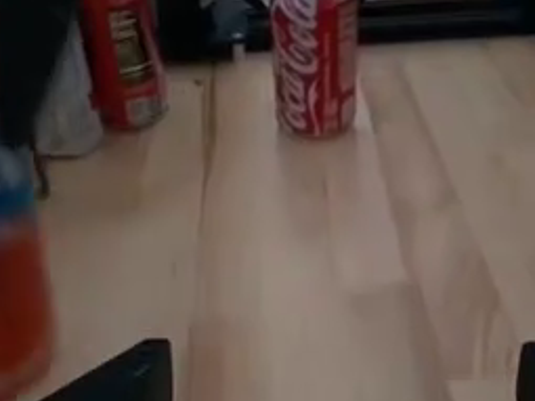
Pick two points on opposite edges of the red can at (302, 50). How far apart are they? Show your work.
Real size ≈ 6.2 cm
Opposite edges: (273, 50), (355, 50)
Size in the image = 355 - 273 = 82 px
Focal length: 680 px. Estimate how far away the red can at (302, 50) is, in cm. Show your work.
Depth = focal length * real size / size in the image = 680 * 6.2 / 82 = 51.4 cm
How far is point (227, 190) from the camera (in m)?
0.50
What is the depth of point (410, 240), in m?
0.45
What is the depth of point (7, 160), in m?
0.18
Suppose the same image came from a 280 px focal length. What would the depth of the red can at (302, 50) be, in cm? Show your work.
Depth = focal length * real size / size in the image = 280 * 6.2 / 82 = 21.2 cm
